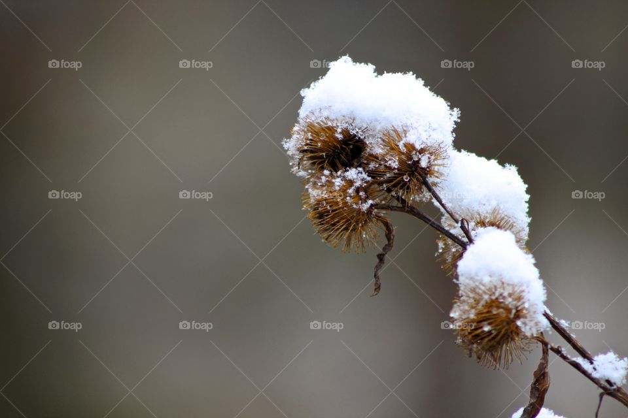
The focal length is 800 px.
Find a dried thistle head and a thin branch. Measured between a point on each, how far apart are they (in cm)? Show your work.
Dried thistle head: at (475, 226), depth ≈ 24.3 cm
Thin branch: at (424, 219), depth ≈ 22.8 cm
Offset across the image ≈ 1.8 cm
Depth offset = 24.3 − 22.8 = 1.5 cm
Distance = √(offset across the image² + depth offset²) = √(1.8² + 1.5²) = 2.3 cm
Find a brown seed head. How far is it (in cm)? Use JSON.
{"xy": [491, 324], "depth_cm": 20.5}
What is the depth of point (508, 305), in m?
0.205
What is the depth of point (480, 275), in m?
0.207
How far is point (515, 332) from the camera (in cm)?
20.6
